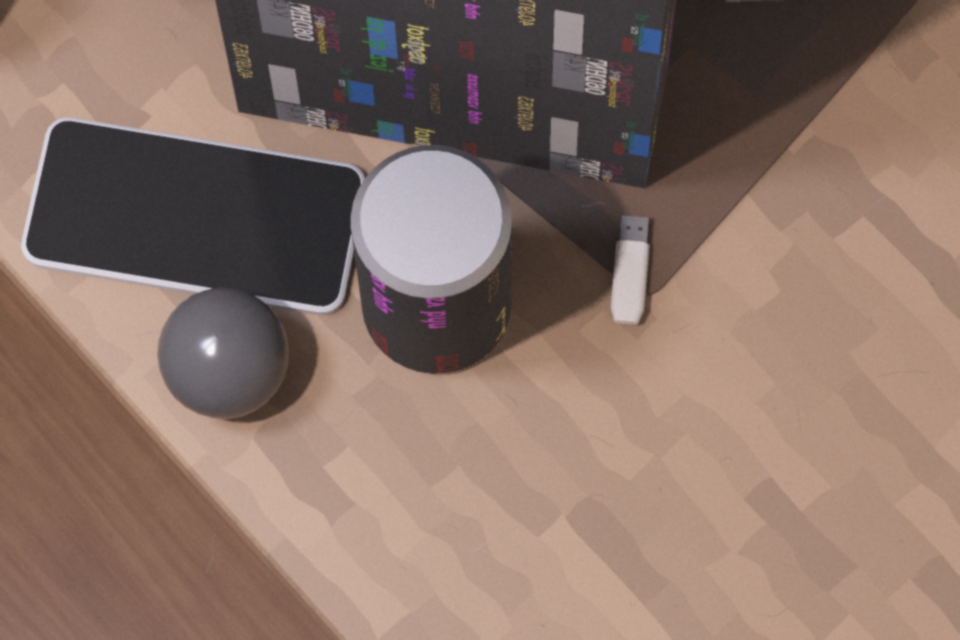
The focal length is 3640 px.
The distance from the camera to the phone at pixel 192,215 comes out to 1.61 metres.
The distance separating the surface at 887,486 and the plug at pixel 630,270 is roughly 0.15 metres.
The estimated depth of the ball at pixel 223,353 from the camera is 1.54 metres.
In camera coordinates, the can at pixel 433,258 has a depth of 1.48 metres.
